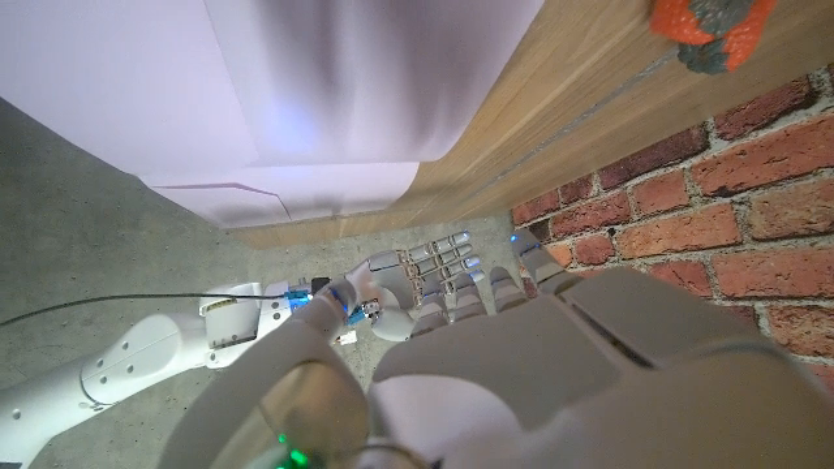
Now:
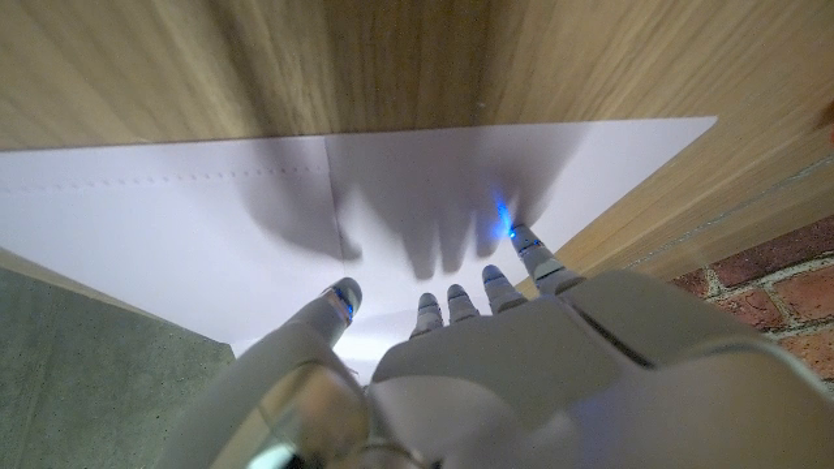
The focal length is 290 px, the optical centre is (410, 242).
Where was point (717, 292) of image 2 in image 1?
[596, 193]
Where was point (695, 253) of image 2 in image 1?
[583, 151]
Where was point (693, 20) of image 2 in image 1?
out of view
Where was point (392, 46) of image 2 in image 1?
out of view
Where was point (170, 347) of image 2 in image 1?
[76, 211]
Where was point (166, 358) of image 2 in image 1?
[73, 222]
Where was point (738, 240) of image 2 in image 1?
[614, 143]
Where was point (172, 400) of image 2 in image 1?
[90, 264]
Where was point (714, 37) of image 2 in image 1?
out of view
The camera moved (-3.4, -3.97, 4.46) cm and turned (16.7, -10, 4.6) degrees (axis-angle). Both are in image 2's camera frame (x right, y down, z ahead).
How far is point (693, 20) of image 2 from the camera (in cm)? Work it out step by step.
Same point in image 1: out of view, so can't triangulate
Depth by eye ≈ 8.6 cm
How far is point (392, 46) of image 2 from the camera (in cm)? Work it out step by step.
Same point in image 1: out of view, so can't triangulate
Depth by eye ≈ 7.3 cm
